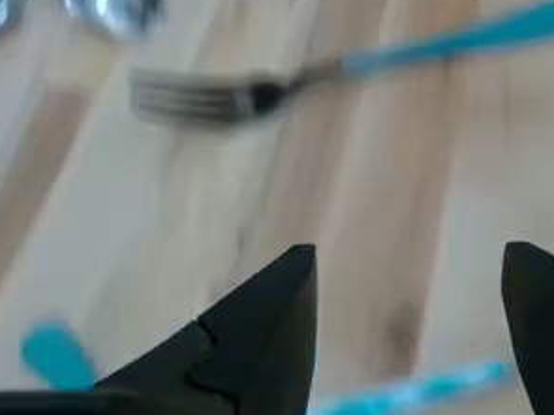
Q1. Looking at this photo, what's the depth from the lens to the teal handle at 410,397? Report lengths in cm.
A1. About 21 centimetres.

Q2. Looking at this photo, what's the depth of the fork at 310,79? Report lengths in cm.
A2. About 28 centimetres.

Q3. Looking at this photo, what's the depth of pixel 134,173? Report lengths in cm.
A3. About 28 centimetres.

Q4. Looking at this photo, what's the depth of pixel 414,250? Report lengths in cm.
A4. About 23 centimetres.

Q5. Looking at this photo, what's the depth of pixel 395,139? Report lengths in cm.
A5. About 26 centimetres.

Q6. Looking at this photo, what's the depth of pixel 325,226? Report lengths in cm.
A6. About 25 centimetres.

